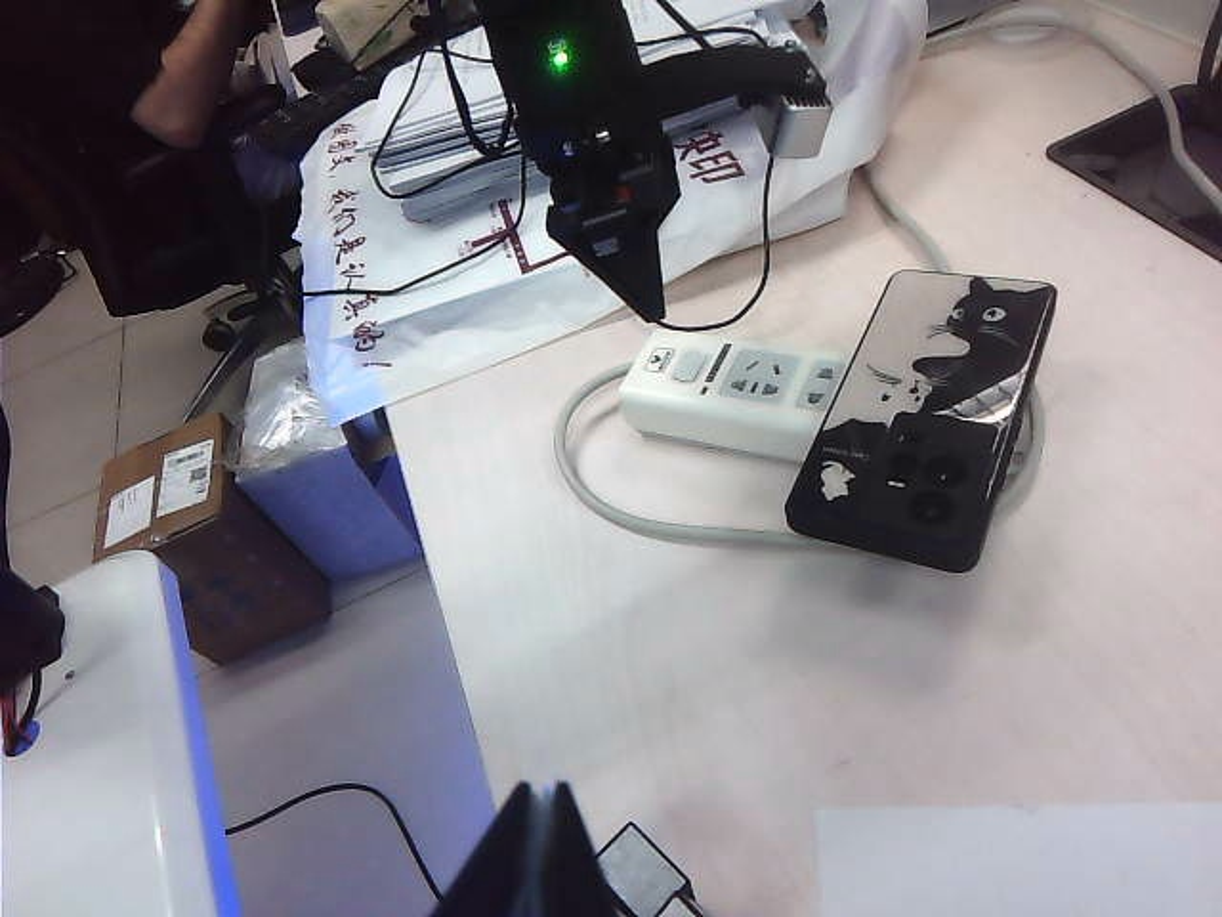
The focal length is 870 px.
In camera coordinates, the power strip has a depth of 453 millimeters.
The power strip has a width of 59 millimeters.
